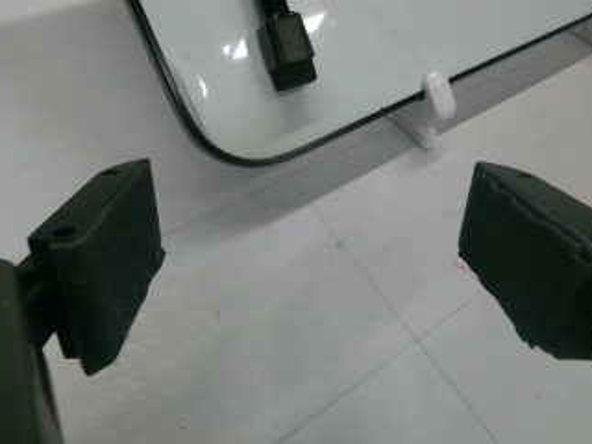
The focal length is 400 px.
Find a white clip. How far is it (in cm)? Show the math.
Location: (424, 113)
Endpoints: (408, 136), (450, 89)
Size in pixels = sqrt((450 - 408)^2 + (136 - 89)^2) = 63 px
True size: about 3.2 cm
Depth = focal length * true size / size in pixels = 400 * 3.2 / 63 = 20.3 cm
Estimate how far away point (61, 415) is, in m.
0.13
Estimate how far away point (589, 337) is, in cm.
7.6
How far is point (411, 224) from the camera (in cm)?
18.6
